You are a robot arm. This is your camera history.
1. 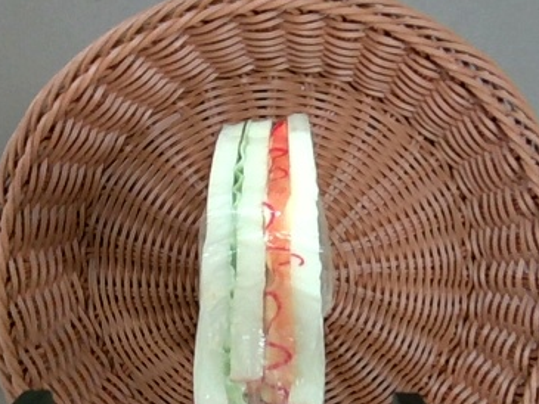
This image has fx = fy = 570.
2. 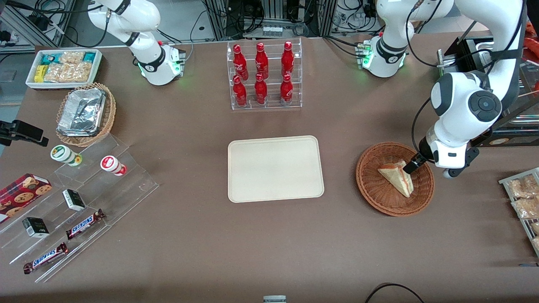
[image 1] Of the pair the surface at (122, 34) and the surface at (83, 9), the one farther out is the surface at (83, 9).
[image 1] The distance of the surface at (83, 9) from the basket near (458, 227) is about 0.24 m.
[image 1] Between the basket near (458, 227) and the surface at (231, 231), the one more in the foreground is the surface at (231, 231).
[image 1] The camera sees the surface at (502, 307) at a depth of 0.30 m.
